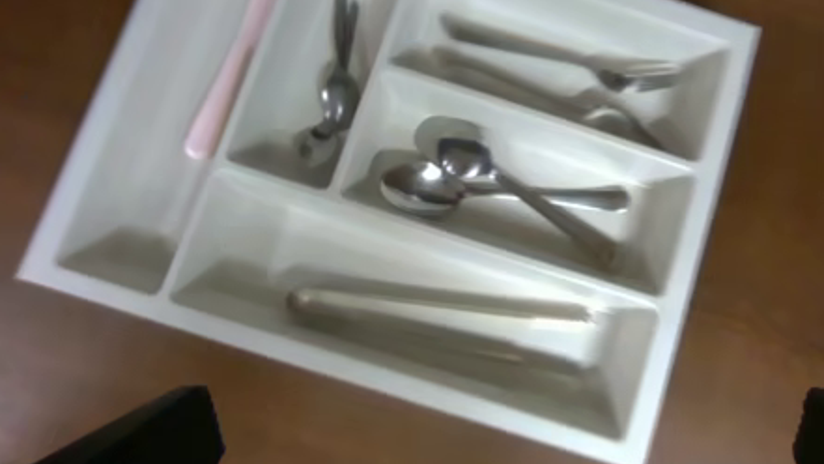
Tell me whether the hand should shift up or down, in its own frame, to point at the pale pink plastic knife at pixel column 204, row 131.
down
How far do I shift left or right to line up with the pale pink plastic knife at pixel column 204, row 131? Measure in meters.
0.232 to the left
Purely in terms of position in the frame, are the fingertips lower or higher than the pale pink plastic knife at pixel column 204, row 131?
lower
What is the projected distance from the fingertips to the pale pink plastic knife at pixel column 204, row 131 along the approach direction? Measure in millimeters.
371
